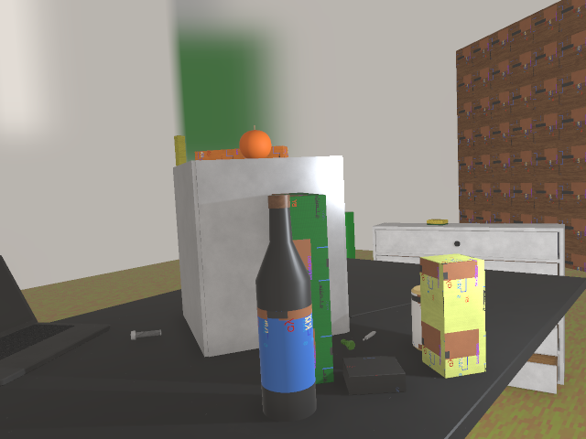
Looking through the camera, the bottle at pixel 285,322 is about 61.5 cm away.
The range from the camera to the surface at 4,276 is 110.5 cm.
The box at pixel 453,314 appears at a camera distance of 72.8 cm.
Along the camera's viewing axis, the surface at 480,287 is 73.6 cm out.
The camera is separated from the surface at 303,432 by 59.9 cm.
